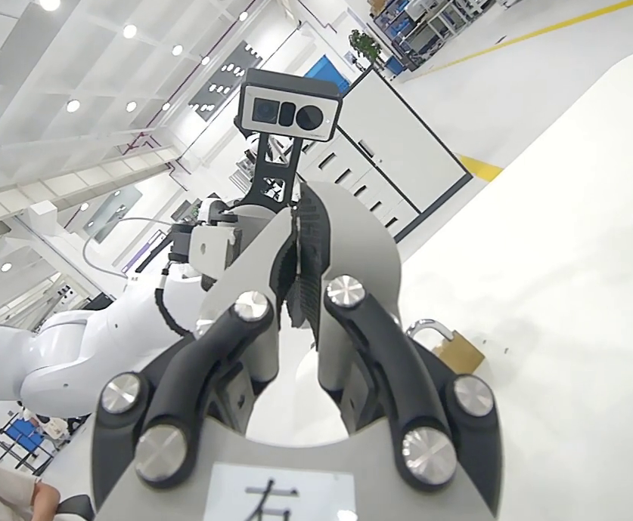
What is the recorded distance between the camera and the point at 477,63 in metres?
3.722

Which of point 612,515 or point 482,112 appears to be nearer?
point 612,515

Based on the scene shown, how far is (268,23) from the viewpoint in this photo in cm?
544.8

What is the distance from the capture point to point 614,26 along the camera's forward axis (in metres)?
1.980

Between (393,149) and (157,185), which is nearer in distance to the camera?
(393,149)

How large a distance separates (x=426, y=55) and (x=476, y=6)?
93.1 cm

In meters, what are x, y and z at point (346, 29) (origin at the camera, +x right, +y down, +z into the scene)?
(0.541, -3.787, 5.473)

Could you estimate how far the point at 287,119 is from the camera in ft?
0.738

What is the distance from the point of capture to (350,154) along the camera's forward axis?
6.981ft

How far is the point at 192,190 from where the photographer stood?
232.78 inches

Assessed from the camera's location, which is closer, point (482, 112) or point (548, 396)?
point (548, 396)

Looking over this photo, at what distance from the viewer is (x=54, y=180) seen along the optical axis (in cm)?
495.0

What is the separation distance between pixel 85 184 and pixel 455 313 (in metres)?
6.269

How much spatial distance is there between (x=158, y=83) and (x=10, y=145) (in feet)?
8.157

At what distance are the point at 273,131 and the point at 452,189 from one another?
2157mm

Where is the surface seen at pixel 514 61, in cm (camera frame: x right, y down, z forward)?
(167.5, -165.4, 289.5)

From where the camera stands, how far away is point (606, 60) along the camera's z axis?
1.831m

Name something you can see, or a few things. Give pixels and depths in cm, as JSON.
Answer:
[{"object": "low white cabinet", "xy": [396, 158], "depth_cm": 212.5}]
